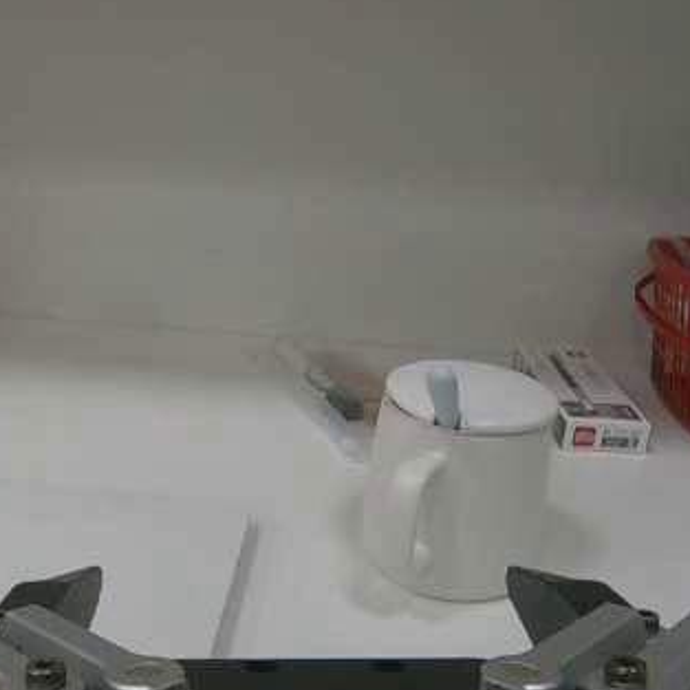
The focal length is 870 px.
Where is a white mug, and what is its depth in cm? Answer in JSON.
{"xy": [457, 483], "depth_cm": 40.3}
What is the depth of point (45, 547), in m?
0.432
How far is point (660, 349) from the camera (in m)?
0.670
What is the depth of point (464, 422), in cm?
39.6
